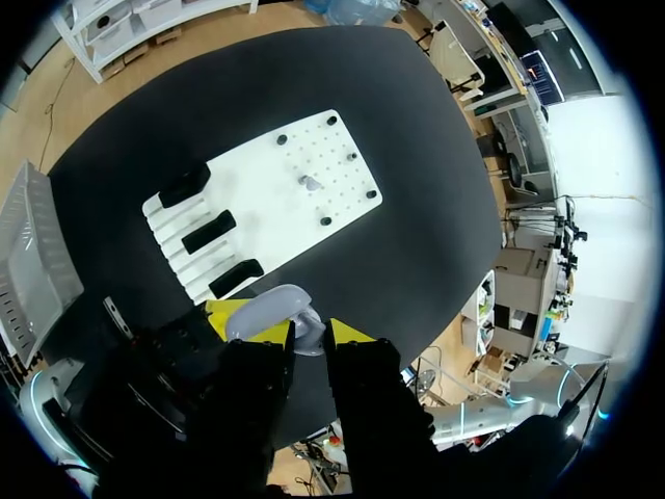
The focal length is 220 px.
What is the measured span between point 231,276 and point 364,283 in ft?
0.62

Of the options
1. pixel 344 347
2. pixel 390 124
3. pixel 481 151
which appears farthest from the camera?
pixel 481 151

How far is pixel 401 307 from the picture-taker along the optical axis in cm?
35.0

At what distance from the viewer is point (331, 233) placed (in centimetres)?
29.0

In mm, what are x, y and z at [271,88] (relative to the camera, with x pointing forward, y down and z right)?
(252, -219, -68)

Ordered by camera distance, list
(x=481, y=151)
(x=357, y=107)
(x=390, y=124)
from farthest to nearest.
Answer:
1. (x=481, y=151)
2. (x=390, y=124)
3. (x=357, y=107)

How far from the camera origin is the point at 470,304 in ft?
4.30

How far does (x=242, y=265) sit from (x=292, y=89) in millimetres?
253

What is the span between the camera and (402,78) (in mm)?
329

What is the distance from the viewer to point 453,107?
0.39 metres

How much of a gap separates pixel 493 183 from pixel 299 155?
2.40m

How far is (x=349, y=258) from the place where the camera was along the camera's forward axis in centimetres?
30.8

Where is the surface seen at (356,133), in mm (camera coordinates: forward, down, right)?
(300, -164, 57)

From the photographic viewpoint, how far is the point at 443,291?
387 mm

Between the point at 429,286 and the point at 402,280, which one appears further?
the point at 429,286

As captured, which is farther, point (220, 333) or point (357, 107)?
point (357, 107)

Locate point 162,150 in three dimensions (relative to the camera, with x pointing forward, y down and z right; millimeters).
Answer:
(211, -119, -201)

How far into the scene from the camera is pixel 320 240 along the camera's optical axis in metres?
0.28

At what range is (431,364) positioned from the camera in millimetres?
1362

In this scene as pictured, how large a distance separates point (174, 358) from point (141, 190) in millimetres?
223

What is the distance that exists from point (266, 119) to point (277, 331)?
0.26 m

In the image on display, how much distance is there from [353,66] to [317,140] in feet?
0.61

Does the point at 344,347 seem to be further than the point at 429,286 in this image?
No
